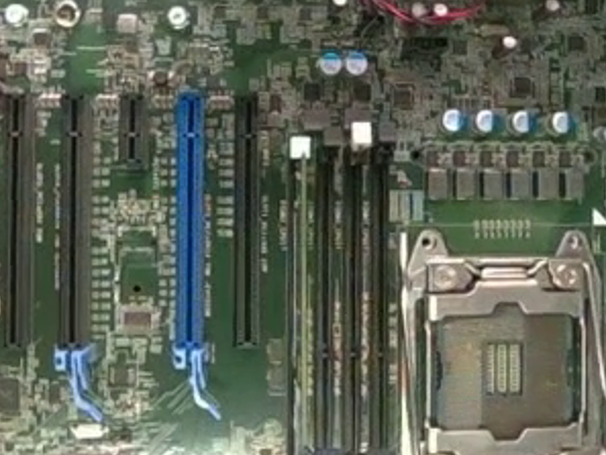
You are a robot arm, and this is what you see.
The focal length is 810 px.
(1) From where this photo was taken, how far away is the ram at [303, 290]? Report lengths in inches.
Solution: Roughly 11.7 in.
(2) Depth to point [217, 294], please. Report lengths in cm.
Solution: That's 29.8 cm.
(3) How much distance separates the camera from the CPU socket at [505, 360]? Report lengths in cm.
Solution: It's 30.3 cm away.
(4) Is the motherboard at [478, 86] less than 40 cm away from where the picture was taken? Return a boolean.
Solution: true
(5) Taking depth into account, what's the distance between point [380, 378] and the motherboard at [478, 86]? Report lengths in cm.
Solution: My estimate is 11.5 cm.
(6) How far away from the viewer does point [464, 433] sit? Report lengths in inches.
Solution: It's about 11.8 in away.
